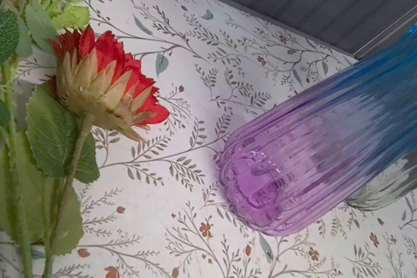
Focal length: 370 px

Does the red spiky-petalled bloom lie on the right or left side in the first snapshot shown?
left

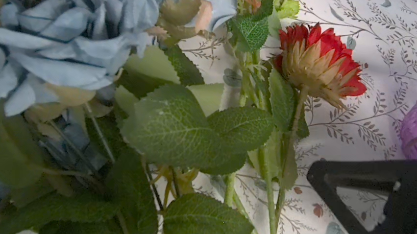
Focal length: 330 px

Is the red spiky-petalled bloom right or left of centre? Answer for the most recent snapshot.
right

